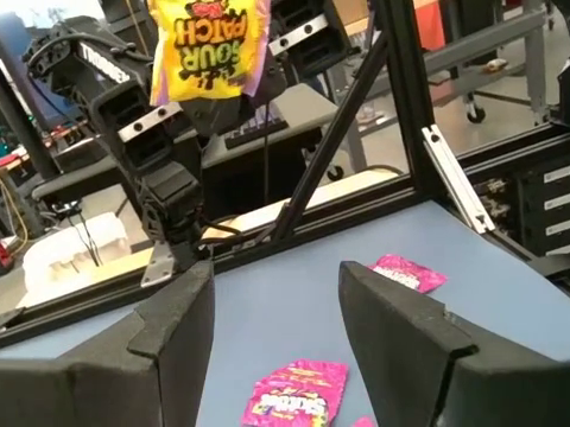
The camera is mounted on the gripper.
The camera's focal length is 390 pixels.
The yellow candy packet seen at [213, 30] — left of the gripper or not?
yes
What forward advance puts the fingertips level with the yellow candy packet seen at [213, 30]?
approximately 8.9 cm
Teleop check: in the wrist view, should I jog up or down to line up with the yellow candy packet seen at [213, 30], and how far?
up: 7.5 cm
